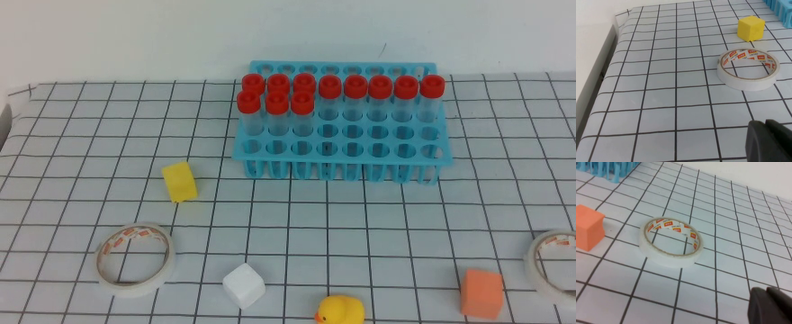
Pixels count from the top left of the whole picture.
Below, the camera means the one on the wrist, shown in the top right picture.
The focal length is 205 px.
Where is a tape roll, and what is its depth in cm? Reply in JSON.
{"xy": [748, 69], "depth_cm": 36.0}
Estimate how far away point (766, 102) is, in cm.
29.6
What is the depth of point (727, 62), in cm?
37.8
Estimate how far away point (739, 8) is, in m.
0.58
